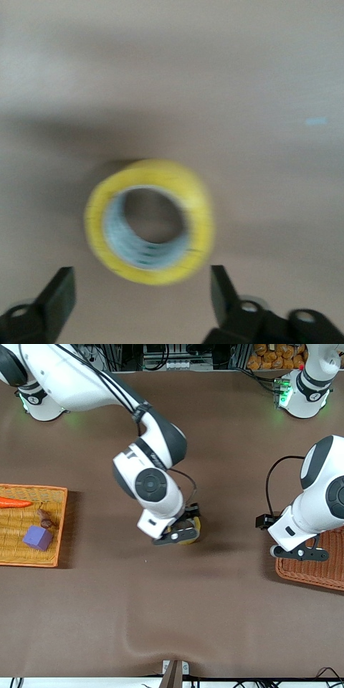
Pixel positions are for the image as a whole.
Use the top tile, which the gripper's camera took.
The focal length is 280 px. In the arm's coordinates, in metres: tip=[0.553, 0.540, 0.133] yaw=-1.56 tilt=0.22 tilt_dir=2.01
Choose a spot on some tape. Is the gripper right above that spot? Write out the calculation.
Tape: pixel (150, 221)
Spot straight below the gripper: (173, 207)
Offset right in the picture ≈ -0.024 m
Offset up in the picture ≈ -0.015 m
Picture right, in the arm's axes = (cos(yaw), sin(yaw)) = (cos(-1.56), sin(-1.56)) = (0.011, -1.000)
Picture up, in the arm's axes = (-sin(yaw), cos(yaw)) = (1.000, 0.011)
Move = offset right · picture right + offset up · picture up = -0.024 · (0.011, -1.000) + (-0.015) · (1.000, 0.011) = (-0.015, 0.024) m
New position = tip + move = (0.553, 0.540) + (-0.015, 0.024) = (0.538, 0.564) m
Distance to move = √((-0.015)² + 0.024²) = 0.028 m
Lined up (within 0.02 m)? 0.028 ≥ 0.02, so no
